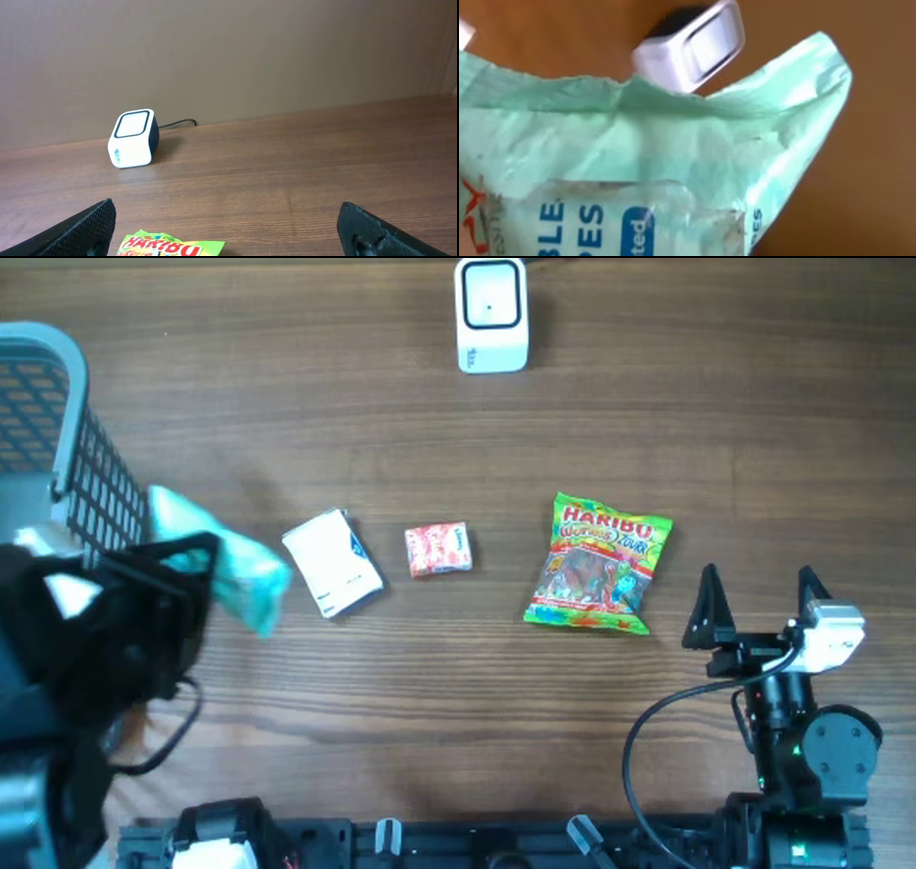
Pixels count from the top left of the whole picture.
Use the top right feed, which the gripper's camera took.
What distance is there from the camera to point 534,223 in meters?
0.067

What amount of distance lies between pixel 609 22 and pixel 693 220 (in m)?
0.513

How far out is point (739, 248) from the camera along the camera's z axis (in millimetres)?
71

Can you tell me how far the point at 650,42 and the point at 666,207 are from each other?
539 mm

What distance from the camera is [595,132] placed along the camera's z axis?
0.074m

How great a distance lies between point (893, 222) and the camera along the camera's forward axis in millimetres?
857

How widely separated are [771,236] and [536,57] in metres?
0.773

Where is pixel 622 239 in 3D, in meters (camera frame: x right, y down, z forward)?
(-0.009, 0.016, 0.067)

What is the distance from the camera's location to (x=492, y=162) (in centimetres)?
7.2

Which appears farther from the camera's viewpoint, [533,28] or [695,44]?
[695,44]

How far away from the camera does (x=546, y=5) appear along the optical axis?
47.0 cm

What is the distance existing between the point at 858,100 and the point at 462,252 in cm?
57.1

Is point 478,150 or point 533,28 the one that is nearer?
point 478,150

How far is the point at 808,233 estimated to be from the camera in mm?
1011

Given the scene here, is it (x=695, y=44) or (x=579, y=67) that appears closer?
(x=579, y=67)

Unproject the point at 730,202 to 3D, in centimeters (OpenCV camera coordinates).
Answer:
(0.6, 1.1, 7.1)

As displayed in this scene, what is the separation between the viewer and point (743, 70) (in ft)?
2.609
